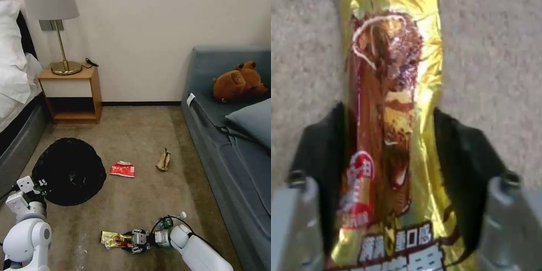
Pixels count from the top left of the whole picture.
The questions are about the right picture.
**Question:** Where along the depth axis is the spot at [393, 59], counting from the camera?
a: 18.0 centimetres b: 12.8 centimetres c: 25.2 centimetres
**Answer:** b: 12.8 centimetres

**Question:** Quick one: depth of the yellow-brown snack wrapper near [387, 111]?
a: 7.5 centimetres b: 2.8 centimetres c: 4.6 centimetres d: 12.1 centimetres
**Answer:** d: 12.1 centimetres

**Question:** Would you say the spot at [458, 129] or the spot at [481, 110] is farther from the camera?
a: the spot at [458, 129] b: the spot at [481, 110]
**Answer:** b: the spot at [481, 110]

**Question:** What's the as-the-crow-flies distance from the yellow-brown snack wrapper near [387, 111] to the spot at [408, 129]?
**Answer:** 1.2 centimetres

